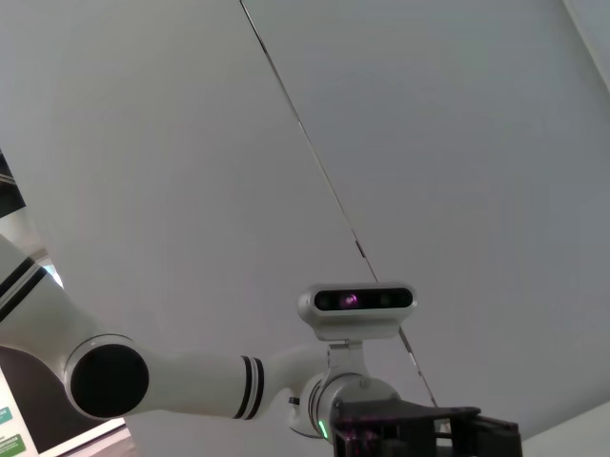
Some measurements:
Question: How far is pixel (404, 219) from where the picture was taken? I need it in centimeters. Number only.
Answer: 75.8

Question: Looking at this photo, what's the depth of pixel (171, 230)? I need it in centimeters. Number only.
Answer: 76.6

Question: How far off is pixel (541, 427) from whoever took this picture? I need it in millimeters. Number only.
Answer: 764

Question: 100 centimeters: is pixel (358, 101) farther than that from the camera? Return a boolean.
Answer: false

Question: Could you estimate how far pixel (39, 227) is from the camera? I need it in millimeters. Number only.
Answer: 768

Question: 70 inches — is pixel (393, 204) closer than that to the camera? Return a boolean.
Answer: true

